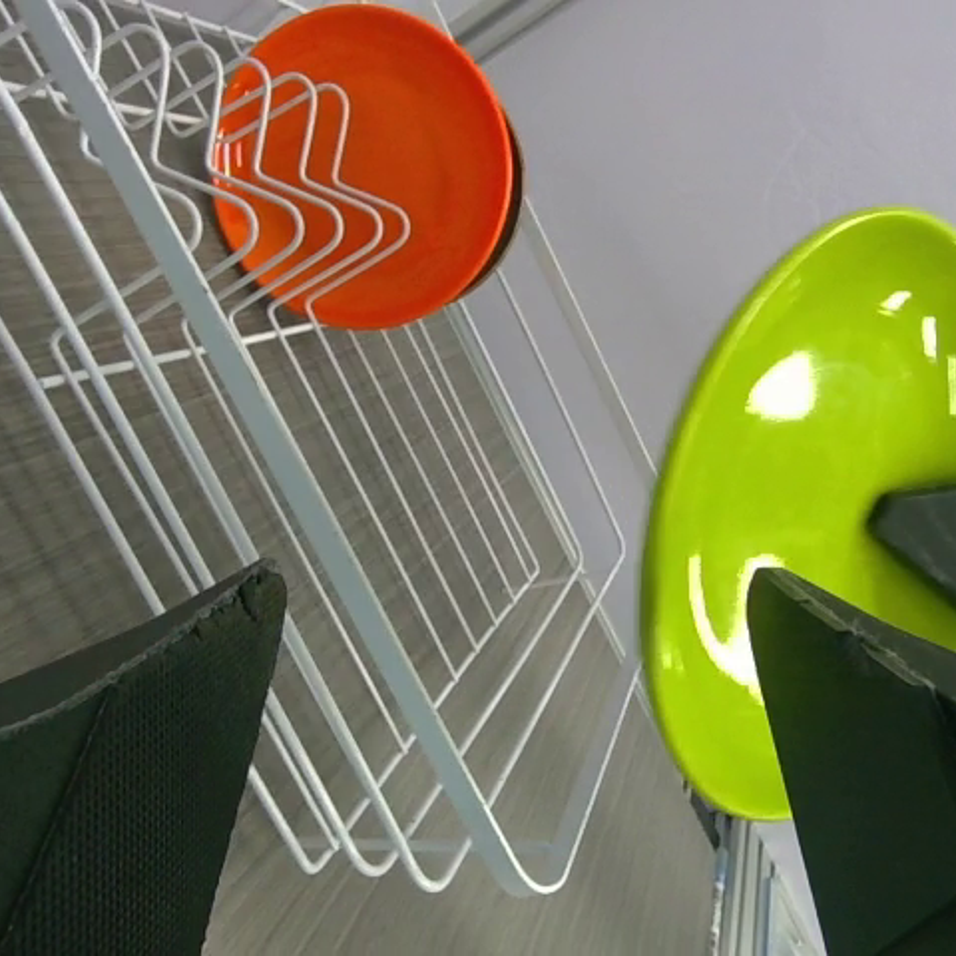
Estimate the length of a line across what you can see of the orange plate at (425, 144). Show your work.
Real size ≈ 14.7 cm
Edge pixels: (214, 166), (510, 166)
Size in the image = 510 − 214 = 296 px
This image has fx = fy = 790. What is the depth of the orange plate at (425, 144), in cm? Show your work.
Distance from the camera = focal length × real size ÷ size in the image = 790 × 14.7 ÷ 296 = 39.2 cm
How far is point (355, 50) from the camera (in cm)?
37.4
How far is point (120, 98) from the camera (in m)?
0.361
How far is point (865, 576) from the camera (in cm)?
21.4
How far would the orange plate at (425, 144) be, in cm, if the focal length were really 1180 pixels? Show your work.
Distance from the camera = focal length × real size ÷ size in the image = 1180 × 14.7 ÷ 296 = 58.6 cm
